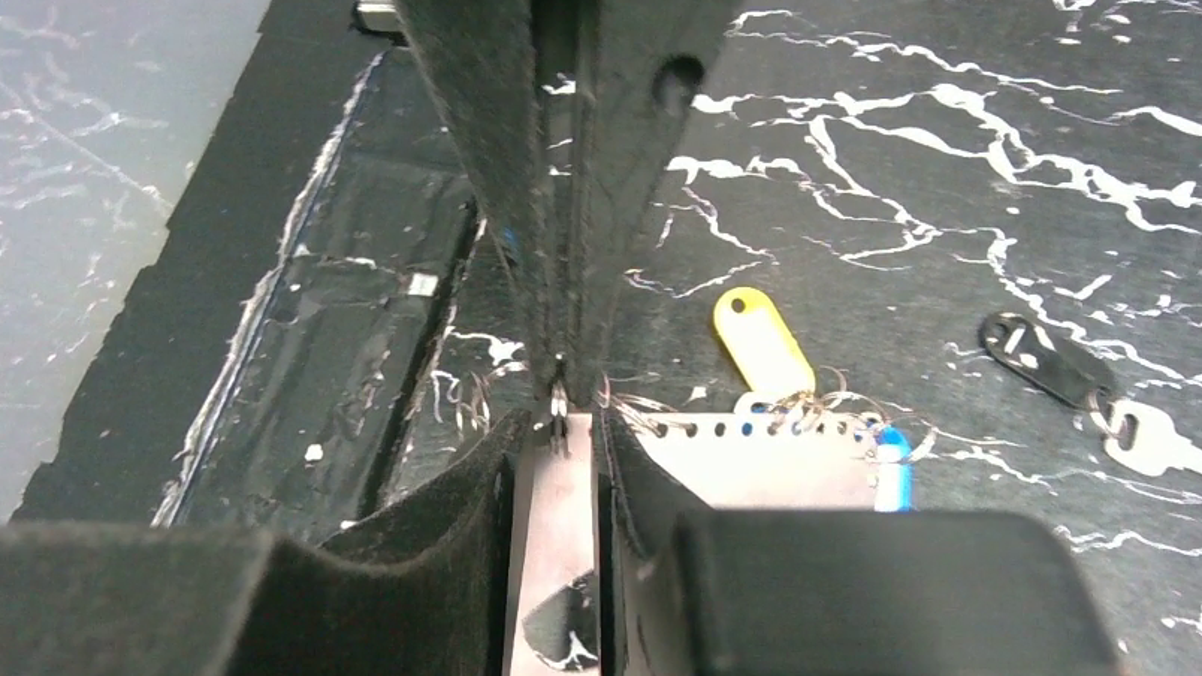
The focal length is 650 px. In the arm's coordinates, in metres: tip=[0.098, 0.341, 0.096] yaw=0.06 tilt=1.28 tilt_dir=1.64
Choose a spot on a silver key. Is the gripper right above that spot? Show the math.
Silver key: pixel (1162, 450)
Going straight down, the gripper lands at: (573, 488)
Gap right in the image: about 0.205 m
Gap up in the image: about 0.010 m
Image right, in the arm's axes = (cos(yaw), sin(yaw)) = (cos(0.06), sin(0.06)) = (0.998, 0.060)
Image up, in the arm's axes = (-sin(yaw), cos(yaw)) = (-0.060, 0.998)
Move = gap right * image right + gap up * image up = 0.205 * (0.998, 0.060) + 0.010 * (-0.060, 0.998) = (0.204, 0.022) m
Target = tip + move = (0.098, 0.341) + (0.204, 0.022) = (0.302, 0.363) m
Length of the move = sqrt(0.204^2 + 0.022^2) = 0.205 m
Lined up (within 0.02 m)? 0.205 >= 0.02, so no
